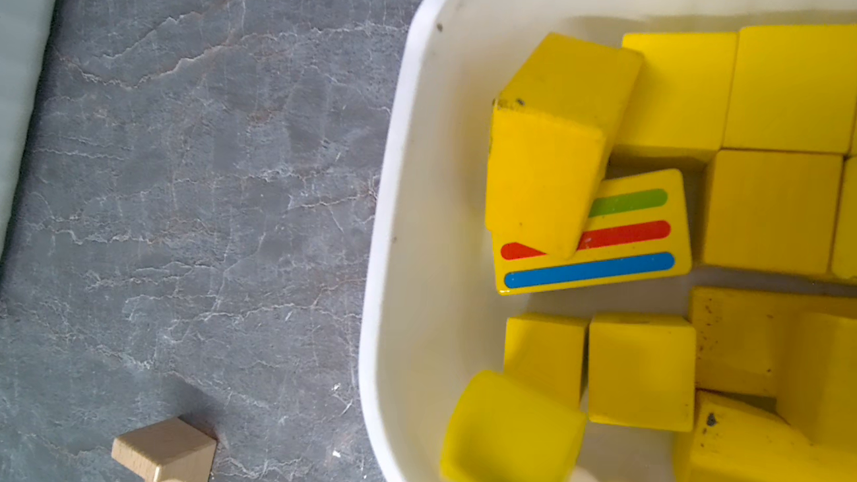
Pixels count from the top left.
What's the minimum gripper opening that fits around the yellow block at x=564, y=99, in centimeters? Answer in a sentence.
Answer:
The true width of the yellow block at x=564, y=99 is 3.0 cm.
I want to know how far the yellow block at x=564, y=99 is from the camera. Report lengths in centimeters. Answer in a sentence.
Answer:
The yellow block at x=564, y=99 sits 11.1 cm from the camera.
